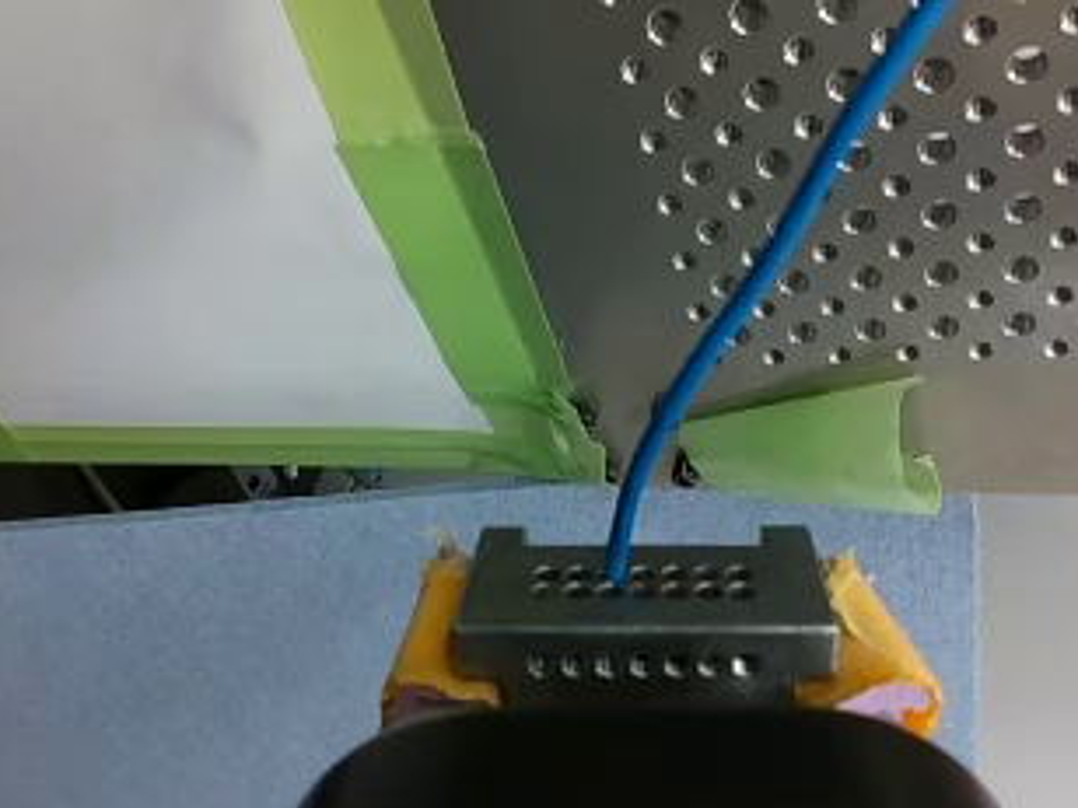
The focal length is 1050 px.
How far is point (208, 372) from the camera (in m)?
0.409
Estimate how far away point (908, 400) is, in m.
0.334
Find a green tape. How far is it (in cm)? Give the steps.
Position in the image: (813, 445)
Opposite edges: (704, 478), (901, 448)
Apparent size = √((901 - 704)² + (478 - 448)²) = 199 px
Actual size ≈ 7.1 cm
Distance from the camera = focal length × actual size / apparent size = 1050 × 7.1 / 199 = 37.5 cm
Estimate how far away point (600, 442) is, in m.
0.383
